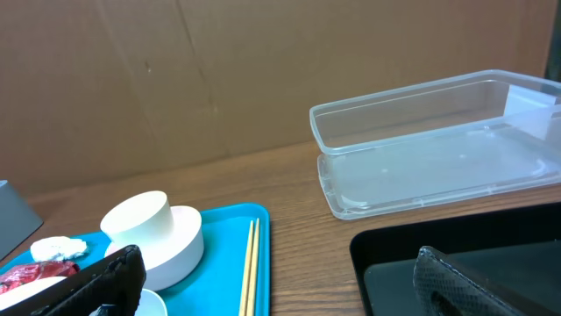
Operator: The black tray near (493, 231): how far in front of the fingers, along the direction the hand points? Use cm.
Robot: 15.7cm.
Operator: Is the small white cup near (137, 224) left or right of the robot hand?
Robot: Left.
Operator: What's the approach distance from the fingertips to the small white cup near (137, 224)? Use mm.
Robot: 178mm.
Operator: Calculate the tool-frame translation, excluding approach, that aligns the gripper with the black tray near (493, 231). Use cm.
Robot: 21.6cm right, then 11.5cm down.
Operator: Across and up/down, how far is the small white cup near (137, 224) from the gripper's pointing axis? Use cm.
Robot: 15.5cm left, then 12.4cm down.
